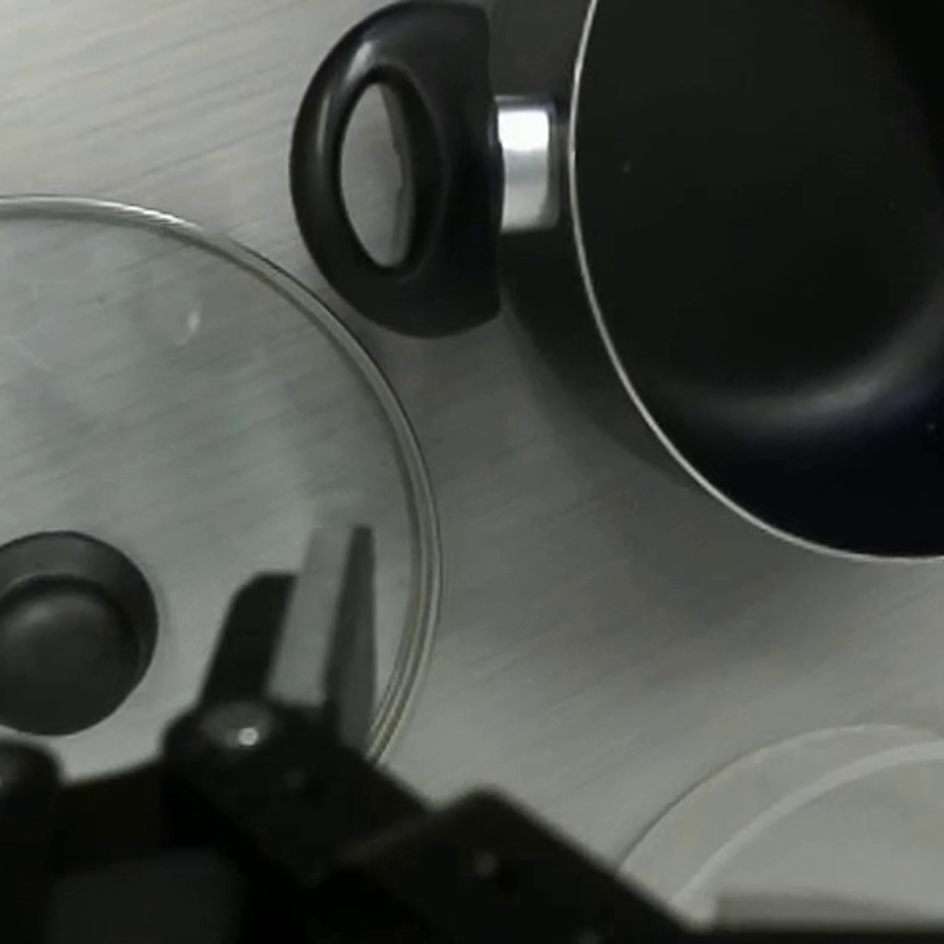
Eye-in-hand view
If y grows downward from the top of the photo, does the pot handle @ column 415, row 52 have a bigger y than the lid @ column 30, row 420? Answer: No.
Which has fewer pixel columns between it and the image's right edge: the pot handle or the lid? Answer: The pot handle.
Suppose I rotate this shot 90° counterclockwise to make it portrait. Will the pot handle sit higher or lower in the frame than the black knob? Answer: Higher.
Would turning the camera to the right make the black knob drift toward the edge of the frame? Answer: Yes.
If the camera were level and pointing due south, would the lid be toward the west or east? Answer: East.
